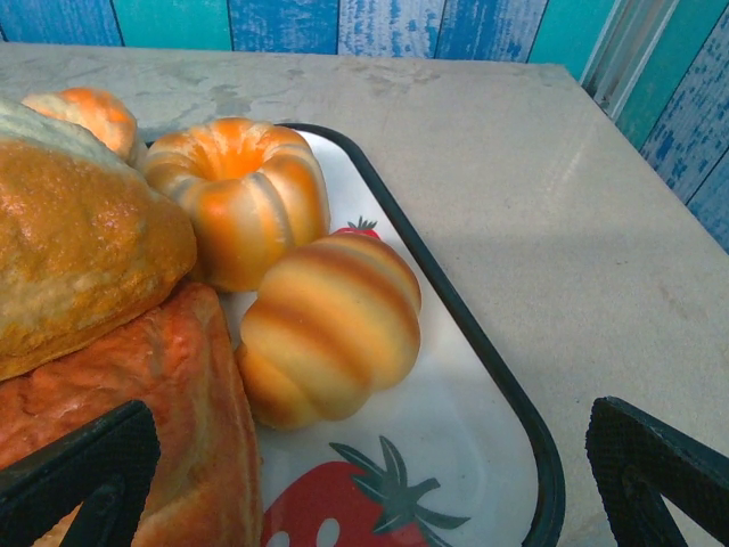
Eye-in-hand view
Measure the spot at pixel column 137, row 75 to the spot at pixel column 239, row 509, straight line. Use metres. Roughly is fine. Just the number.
0.35

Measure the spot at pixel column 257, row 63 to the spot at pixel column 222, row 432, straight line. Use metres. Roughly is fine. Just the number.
0.34

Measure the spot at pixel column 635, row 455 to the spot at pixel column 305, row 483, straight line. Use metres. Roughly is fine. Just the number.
0.11

